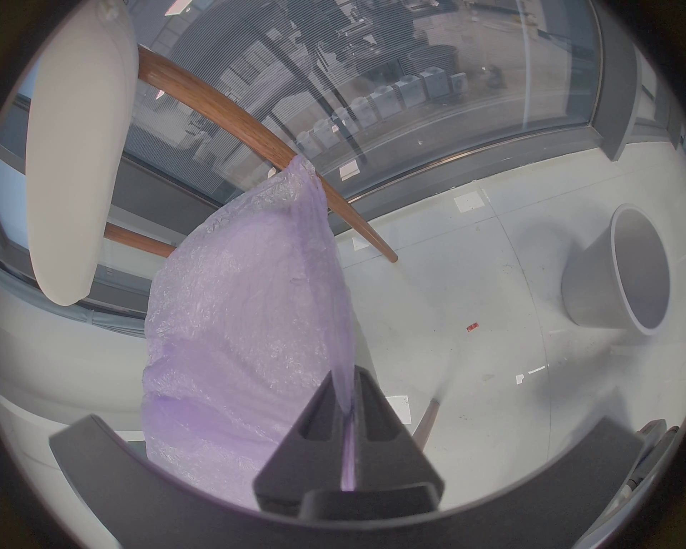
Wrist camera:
Estimate, in the real 3D scene, the distance from point (x=377, y=350) to point (x=416, y=294). In cm, please. Roughly is fine. Number only.
19
Measure how far point (x=396, y=356) and point (x=482, y=163) are from each other. In cm, please. Roughly is fine. Number only.
69
How far is point (x=452, y=273) from me, looking through this camera? In cm, please. Roughly is fine. Number only.
46
What is the depth value of point (x=482, y=163)? In cm, please. Roughly is fine. Number only.
49
So how far away from us is point (x=365, y=312) in this picture? In cm, please. Roughly is fine. Number only.
55
How far do you reckon point (x=510, y=286) is from point (x=365, y=312)? In cm, please. Roughly is fine. Number only.
41
Does point (x=377, y=350) sit beyond the 100 centimeters mark from the camera? Reply YES or NO.
NO
What distance separates point (x=510, y=286) from the camera? In cm, please. Roughly is fine. Number only.
38
